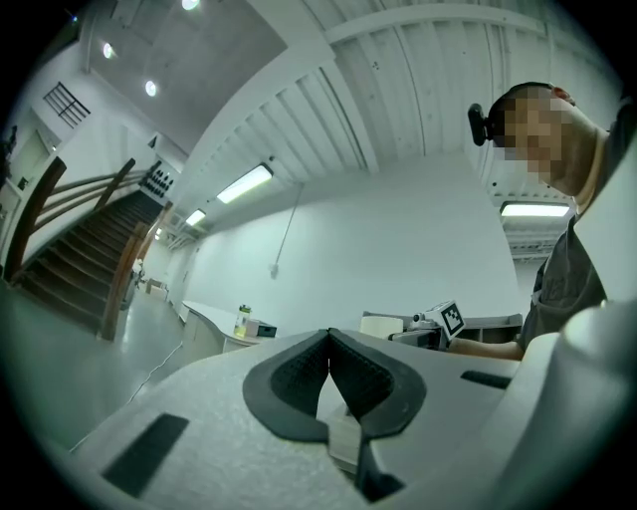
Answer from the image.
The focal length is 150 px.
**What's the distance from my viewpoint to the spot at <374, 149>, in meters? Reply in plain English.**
Roughly 1.35 metres.

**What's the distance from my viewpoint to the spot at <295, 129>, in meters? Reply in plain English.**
Roughly 1.30 metres.

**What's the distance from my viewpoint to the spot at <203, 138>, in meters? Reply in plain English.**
Roughly 1.18 metres.

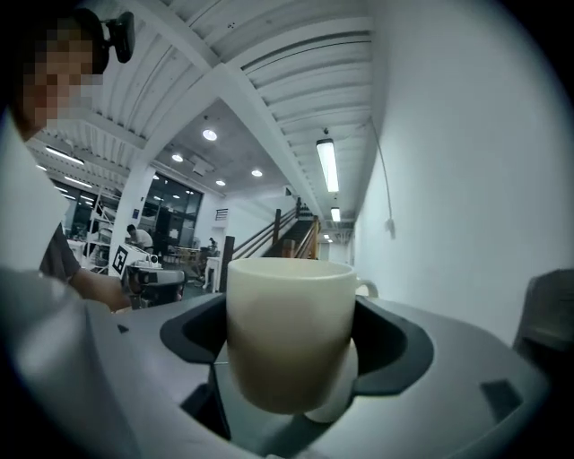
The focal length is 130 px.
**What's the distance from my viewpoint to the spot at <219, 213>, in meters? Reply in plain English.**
Roughly 7.91 metres.

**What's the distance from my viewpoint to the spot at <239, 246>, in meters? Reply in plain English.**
Roughly 3.14 metres.

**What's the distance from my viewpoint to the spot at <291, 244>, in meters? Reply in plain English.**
Roughly 2.15 metres.

